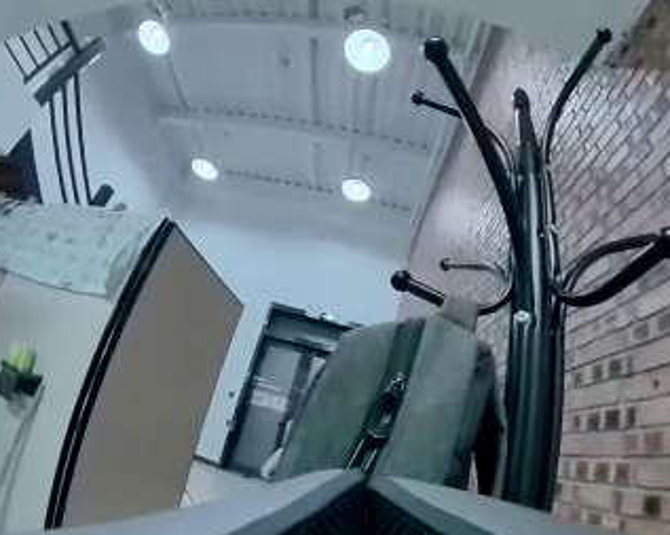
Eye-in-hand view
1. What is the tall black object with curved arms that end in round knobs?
It is a coat stand.
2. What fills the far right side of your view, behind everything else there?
It is a brick wall.
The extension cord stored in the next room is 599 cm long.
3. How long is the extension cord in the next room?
599 cm
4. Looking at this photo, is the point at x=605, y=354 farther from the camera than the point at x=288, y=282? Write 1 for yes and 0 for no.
0
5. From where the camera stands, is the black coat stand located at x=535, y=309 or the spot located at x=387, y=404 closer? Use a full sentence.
In the comparison between the black coat stand located at x=535, y=309 and the spot located at x=387, y=404, the closer to the camera is the spot located at x=387, y=404.
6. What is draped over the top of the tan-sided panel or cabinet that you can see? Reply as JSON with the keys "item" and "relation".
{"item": "light patterned cloth", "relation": "on"}
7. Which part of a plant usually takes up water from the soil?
The roots
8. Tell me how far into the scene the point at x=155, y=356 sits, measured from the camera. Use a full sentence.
Measured from the camera, the point at x=155, y=356 is 125 cm away.
